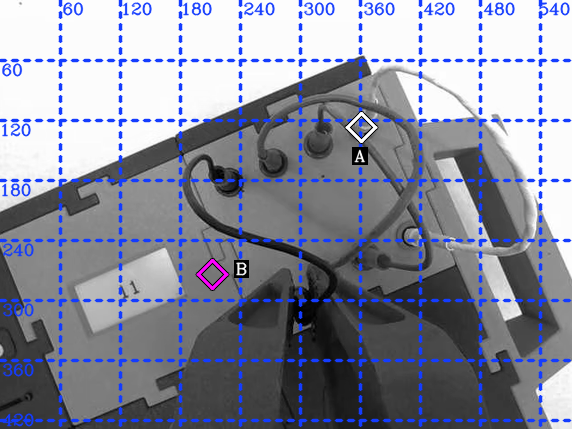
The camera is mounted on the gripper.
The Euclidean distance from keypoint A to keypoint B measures 10 cm.
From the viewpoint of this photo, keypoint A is 18 cm away.
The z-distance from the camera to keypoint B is 18 cm.
